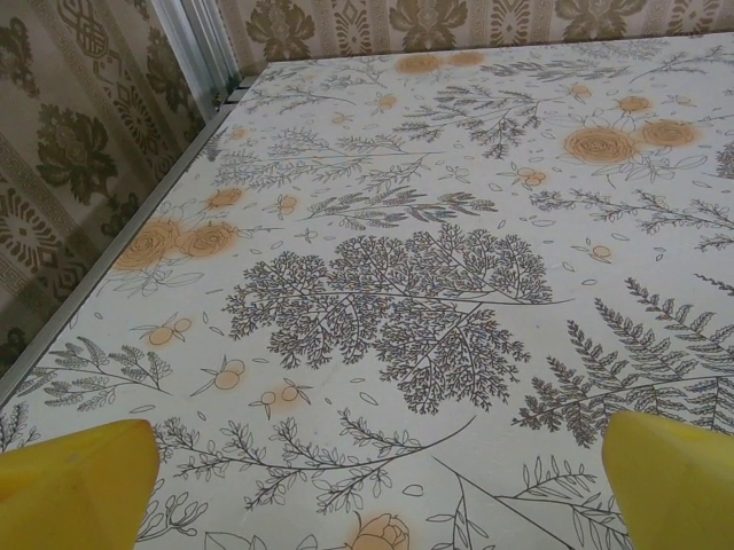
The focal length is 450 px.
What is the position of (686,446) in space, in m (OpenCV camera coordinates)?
(0.052, 0.028, 0.073)

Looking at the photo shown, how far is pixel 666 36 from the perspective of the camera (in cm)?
37.0

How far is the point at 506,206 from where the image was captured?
0.244 metres

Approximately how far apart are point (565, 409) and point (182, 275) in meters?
0.198

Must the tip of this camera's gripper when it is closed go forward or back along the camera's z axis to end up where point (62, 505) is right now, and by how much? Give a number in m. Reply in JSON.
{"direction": "back", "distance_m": 0.025}

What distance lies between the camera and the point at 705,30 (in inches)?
14.24

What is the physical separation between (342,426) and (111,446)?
0.102m

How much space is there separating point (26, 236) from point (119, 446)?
278 mm

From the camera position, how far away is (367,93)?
14.14 inches

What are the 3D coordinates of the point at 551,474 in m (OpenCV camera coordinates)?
(0.061, 0.067, 0.150)

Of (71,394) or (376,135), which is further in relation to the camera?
(376,135)

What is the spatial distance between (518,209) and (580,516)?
152mm

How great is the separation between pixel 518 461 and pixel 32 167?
33.5 centimetres

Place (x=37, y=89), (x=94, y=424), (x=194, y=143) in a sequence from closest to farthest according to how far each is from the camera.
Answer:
(x=94, y=424)
(x=37, y=89)
(x=194, y=143)

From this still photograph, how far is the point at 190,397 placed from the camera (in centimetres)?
19.0

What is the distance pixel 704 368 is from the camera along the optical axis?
0.167 meters

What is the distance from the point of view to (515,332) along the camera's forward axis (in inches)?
7.46

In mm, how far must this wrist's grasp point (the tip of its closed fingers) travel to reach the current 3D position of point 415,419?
80

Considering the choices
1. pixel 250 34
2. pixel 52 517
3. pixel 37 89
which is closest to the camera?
pixel 52 517

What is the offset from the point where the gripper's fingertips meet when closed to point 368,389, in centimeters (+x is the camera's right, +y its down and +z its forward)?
(-0.3, 1.2, 8.8)

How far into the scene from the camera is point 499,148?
0.282 meters

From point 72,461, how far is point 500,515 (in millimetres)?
125

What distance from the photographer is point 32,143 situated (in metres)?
0.291

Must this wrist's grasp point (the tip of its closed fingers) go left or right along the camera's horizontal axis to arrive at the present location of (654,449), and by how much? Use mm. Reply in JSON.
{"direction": "right", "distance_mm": 48}

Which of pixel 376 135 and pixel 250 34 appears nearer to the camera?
pixel 376 135

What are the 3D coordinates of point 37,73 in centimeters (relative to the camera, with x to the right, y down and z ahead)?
(-22.0, -13.3, 29.2)
